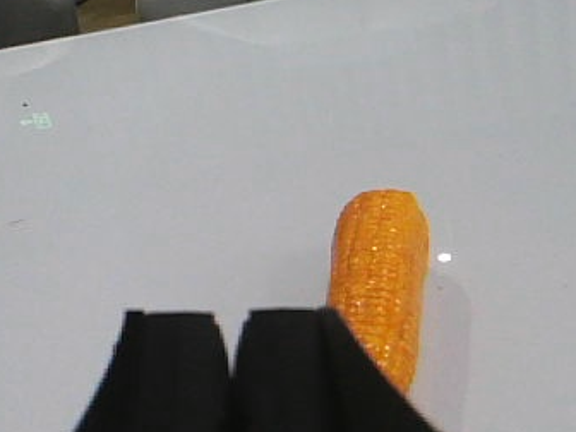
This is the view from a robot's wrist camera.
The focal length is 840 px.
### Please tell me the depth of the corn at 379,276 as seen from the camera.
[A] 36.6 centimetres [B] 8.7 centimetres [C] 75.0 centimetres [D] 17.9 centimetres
[A] 36.6 centimetres

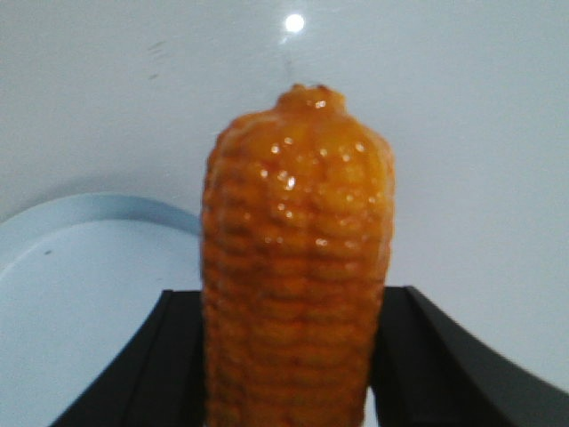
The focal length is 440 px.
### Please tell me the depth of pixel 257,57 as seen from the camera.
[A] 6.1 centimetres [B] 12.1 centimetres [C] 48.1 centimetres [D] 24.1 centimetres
[D] 24.1 centimetres

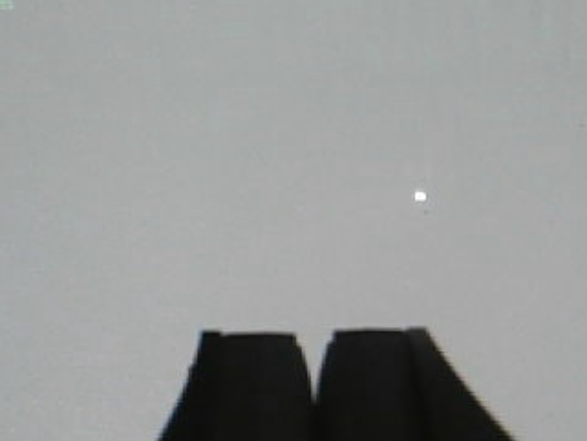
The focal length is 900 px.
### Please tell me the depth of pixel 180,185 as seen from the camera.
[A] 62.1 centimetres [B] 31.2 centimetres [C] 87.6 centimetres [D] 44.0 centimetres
[D] 44.0 centimetres

